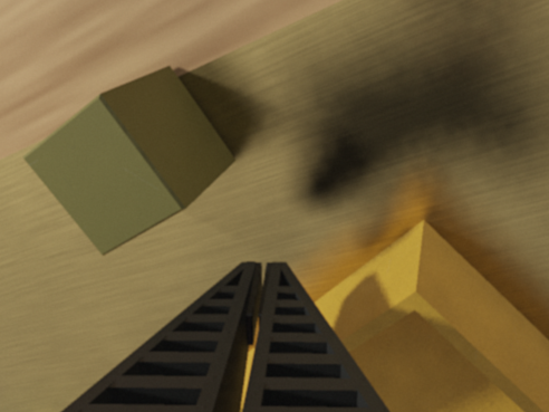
1. Report the depth value at the cube at (131, 159). [inches]
4.2 inches
2. What's the distance to the spot at pixel (502, 251) from the camera position? [inches]
4.8 inches
3. What distance separates the spot at pixel (308, 6) from the camera? [inches]
4.3 inches
4. Which is closer: the spot at pixel (6, 143), the spot at pixel (358, 50)?
the spot at pixel (358, 50)
